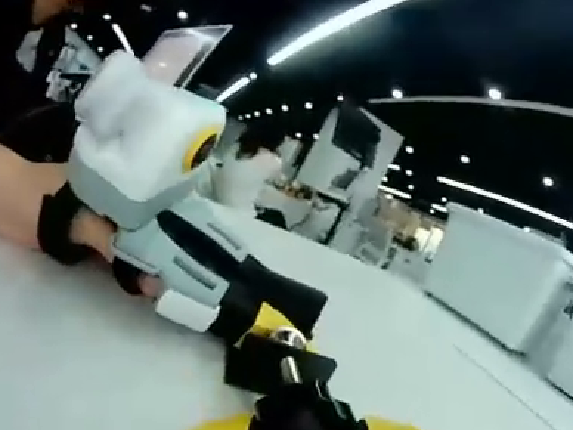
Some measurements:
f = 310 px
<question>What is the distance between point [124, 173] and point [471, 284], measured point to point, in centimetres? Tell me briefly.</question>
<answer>Estimated: 82.7 cm.</answer>
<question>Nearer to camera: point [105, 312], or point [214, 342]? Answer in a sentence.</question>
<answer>Point [105, 312] is nearer.</answer>
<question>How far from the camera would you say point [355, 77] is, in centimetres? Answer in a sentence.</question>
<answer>The camera is 434.9 cm from point [355, 77].</answer>
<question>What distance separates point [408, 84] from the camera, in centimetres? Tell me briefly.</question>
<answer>Somewhere near 384.0 cm.</answer>
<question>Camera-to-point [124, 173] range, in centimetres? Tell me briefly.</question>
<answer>Estimated at 12.8 cm.</answer>
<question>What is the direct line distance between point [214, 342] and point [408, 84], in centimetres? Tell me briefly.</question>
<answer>Estimated: 446.7 cm.</answer>
